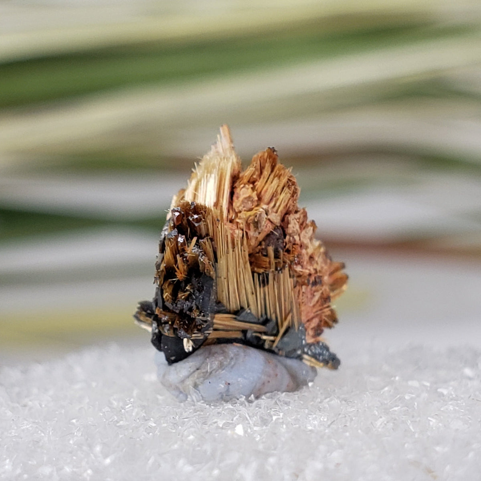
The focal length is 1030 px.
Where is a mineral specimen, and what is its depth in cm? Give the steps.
Position in the image: (242, 264)
Opposite edges: (221, 127), (259, 348)
Apparent size = sqrt((259 - 221)^2 + (348 - 127)^2) = 224 px
Physical size: about 1.5 cm
Distance from the camera = focal length * physical size / apparent size = 1030 * 1.5 / 224 = 6.9 cm
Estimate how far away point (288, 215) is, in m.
0.07
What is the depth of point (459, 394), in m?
0.07
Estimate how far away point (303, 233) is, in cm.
7.1
